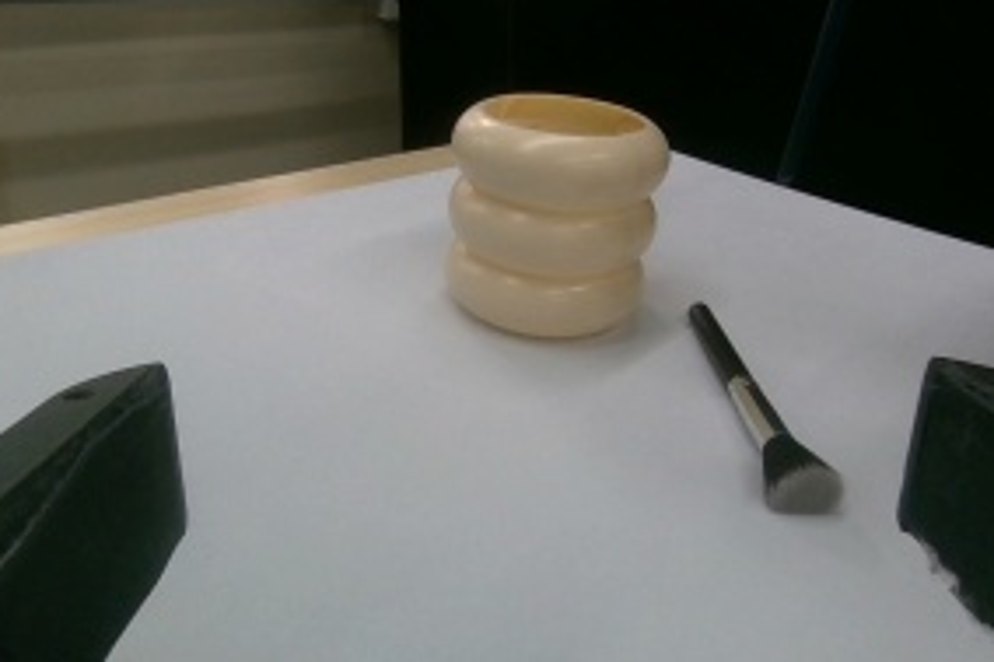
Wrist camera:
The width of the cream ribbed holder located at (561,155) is 0.09 m.
